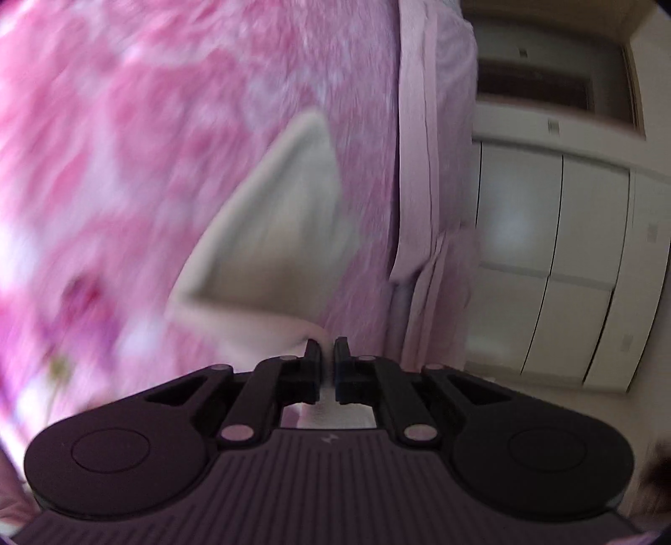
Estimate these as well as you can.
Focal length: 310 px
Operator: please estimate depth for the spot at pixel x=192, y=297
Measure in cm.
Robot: 20.8 cm
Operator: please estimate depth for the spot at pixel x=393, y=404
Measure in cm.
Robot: 7.3 cm
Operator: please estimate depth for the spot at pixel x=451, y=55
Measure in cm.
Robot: 54.1 cm
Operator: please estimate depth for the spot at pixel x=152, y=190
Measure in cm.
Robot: 16.8 cm
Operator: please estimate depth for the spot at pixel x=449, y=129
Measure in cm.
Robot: 62.1 cm
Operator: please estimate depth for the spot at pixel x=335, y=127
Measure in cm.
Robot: 38.5 cm
